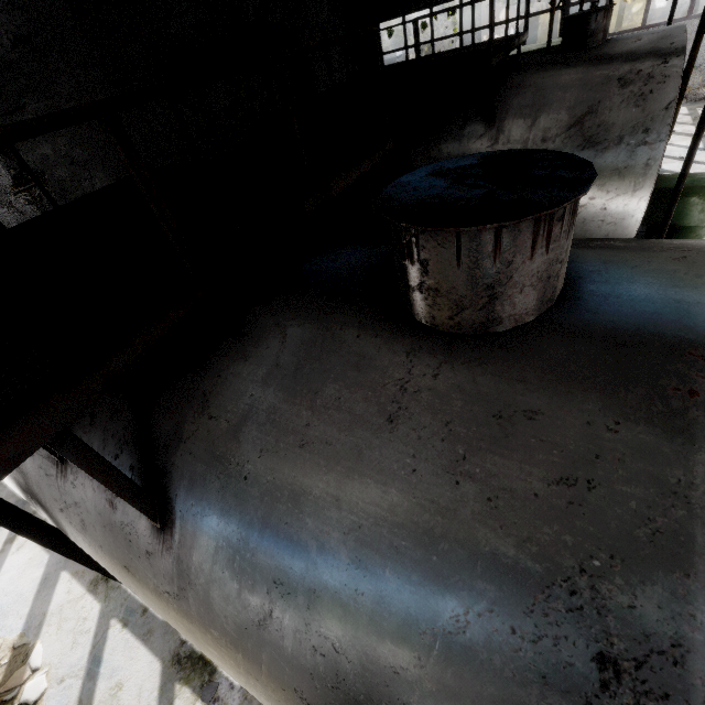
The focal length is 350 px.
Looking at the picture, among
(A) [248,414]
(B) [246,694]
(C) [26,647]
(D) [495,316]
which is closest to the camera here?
(D) [495,316]

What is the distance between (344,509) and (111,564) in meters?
2.03

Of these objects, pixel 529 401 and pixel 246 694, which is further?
pixel 246 694

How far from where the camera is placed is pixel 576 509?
1050 millimetres

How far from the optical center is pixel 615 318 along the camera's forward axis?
1302 millimetres

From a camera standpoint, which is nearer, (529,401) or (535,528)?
(535,528)

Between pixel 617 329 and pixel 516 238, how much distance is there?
522 millimetres

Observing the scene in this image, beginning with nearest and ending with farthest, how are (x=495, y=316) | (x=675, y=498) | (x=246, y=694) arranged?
1. (x=675, y=498)
2. (x=495, y=316)
3. (x=246, y=694)

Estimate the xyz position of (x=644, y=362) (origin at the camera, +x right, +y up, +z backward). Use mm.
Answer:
(961, -34, -1158)

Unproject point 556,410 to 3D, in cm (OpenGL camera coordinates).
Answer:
(68, -19, -118)

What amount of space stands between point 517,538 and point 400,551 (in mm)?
389

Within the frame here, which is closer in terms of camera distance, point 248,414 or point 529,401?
point 529,401

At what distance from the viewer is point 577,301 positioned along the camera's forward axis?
4.60 ft

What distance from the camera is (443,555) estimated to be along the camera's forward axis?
1.16m

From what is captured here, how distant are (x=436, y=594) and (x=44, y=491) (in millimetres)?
2969

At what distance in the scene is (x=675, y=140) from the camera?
11.5 meters

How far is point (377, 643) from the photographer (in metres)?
1.24

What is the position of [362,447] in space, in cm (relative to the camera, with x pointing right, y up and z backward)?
(4, -37, -138)

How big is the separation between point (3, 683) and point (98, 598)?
43.9 inches

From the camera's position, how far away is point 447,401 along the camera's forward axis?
1.32 meters

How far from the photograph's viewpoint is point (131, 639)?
4.24 metres

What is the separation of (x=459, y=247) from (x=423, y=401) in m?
0.58

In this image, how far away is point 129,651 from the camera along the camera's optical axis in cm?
415
